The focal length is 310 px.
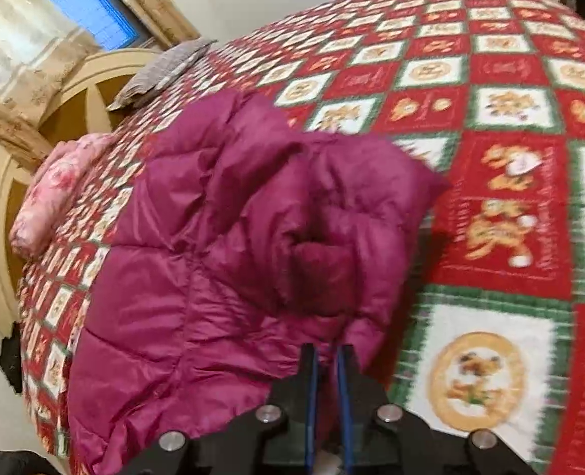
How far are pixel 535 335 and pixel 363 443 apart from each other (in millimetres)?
111

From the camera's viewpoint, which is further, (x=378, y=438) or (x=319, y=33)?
(x=319, y=33)

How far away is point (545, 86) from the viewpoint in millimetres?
201

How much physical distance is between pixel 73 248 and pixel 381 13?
0.855m

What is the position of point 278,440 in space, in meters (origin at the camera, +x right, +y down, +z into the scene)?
(-0.004, 0.050, 0.065)

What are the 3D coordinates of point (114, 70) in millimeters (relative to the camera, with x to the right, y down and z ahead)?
(-978, -938, 1314)

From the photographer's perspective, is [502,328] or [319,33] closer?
[502,328]

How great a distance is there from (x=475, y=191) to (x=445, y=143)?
0.193 ft

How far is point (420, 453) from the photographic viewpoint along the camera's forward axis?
0.053 meters

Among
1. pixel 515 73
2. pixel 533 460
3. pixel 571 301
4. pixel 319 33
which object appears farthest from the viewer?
pixel 319 33

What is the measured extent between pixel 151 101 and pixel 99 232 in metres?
0.975

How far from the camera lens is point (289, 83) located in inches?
17.51

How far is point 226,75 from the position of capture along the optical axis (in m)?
0.725

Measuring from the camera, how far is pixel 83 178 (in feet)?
2.988

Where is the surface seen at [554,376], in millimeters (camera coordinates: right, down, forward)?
(119, 59, 93)

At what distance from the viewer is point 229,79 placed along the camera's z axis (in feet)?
2.218

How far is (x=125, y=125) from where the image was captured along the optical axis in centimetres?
120.7

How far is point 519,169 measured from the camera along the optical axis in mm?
169

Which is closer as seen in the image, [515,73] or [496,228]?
[496,228]

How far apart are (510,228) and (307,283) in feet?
0.408

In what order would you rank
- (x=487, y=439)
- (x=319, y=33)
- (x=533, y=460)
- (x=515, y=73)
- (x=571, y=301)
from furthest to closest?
1. (x=319, y=33)
2. (x=515, y=73)
3. (x=571, y=301)
4. (x=533, y=460)
5. (x=487, y=439)

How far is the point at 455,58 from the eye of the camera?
29.4 cm

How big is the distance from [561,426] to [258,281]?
0.527ft
